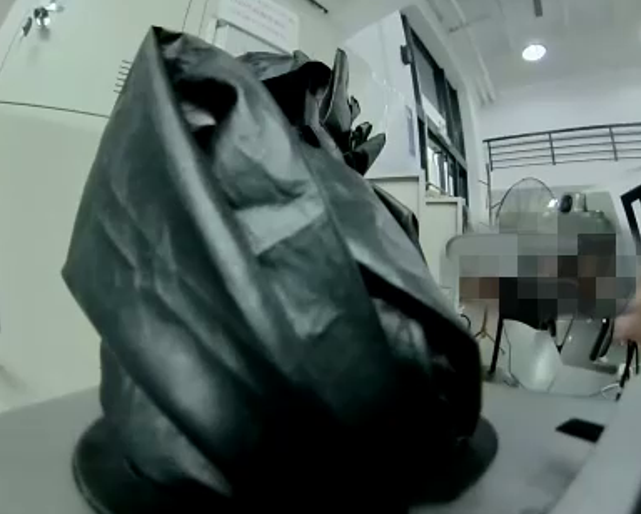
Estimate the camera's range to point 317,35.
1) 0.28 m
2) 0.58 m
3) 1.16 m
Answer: 3
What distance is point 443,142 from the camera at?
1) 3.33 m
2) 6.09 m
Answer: 1
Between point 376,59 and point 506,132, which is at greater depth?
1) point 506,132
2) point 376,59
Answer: 1
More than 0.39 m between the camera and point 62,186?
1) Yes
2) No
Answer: 2
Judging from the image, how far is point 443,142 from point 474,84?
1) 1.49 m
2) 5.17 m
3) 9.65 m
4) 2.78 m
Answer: 4
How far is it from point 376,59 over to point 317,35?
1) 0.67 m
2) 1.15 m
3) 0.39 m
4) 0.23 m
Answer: 1
